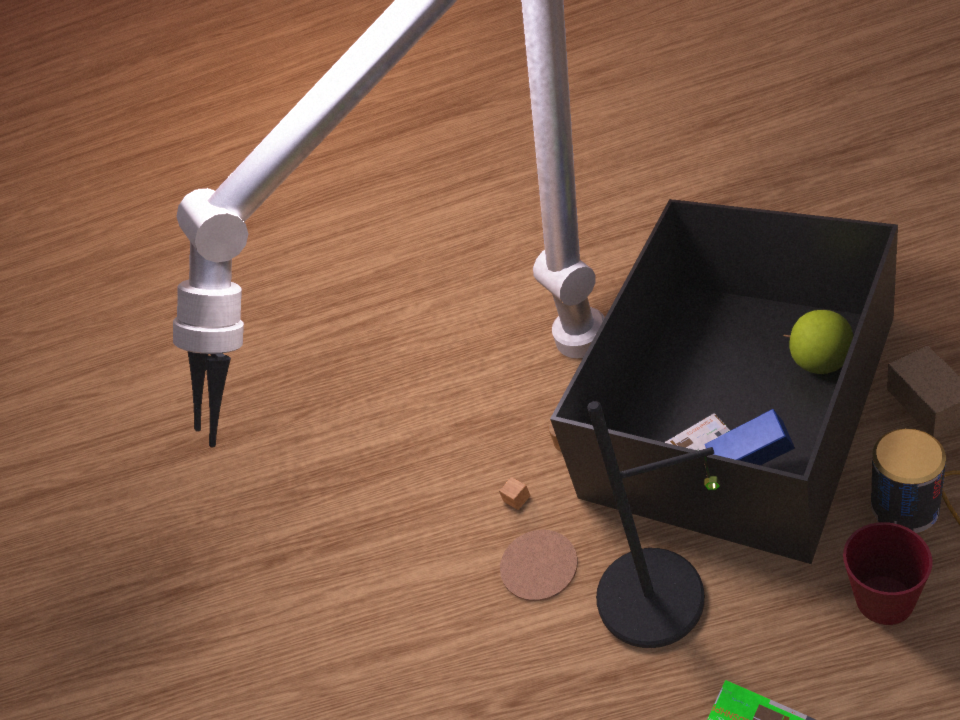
measured depth of the coaster at x=538, y=565 ... 123 centimetres
range the can at x=907, y=479 to the cup at x=887, y=570 ... 11 centimetres
nearest to cam (the spot at x=692, y=354|the can at x=907, y=479) ... the can at x=907, y=479
depth reading for the block at x=755, y=440 ... 118 centimetres
distance from camera to the spot at x=698, y=421 ... 131 centimetres
the cup at x=887, y=570 range from camera ... 110 centimetres
the block at x=755, y=440 / the coaster at x=538, y=565 distance ... 31 centimetres
camera depth of the spot at x=514, y=546 ... 126 centimetres
